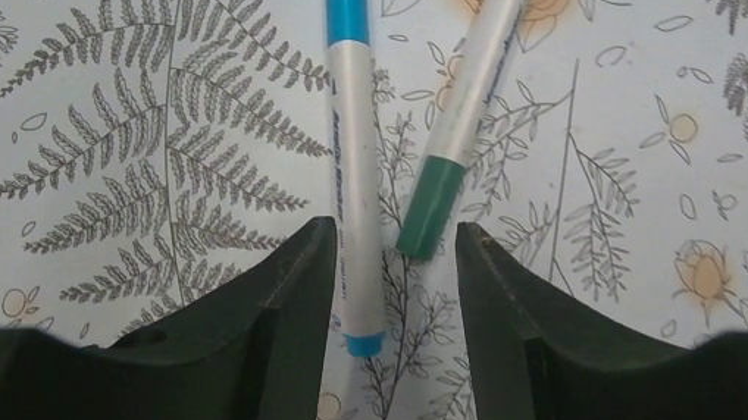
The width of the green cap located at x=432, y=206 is 12 mm.
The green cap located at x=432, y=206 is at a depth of 171 mm.
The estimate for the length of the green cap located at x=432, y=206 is 30 mm.
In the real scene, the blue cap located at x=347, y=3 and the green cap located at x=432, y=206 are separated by 65 mm, point to point.
